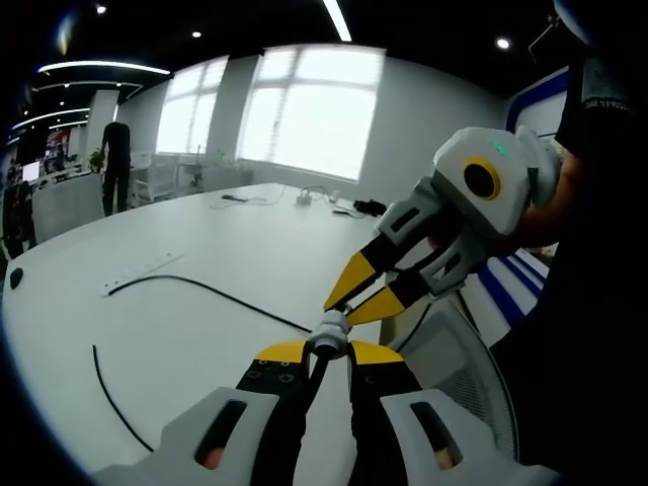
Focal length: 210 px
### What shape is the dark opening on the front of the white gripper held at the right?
It is round.

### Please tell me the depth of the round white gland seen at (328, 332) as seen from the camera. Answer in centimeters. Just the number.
11

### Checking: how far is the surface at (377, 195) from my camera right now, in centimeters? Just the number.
228

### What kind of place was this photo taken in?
It was taken indoors in a room that looks like an office or workspace.

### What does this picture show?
Two grippers with yellow-tipped jaws meet at a small grey fitting on a dark cable, above a white table in a room with bright windows, with a person standing in the background.

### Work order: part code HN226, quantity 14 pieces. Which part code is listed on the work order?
The part code listed is HN226.

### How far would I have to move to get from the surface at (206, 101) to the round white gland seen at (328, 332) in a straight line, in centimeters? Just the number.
409

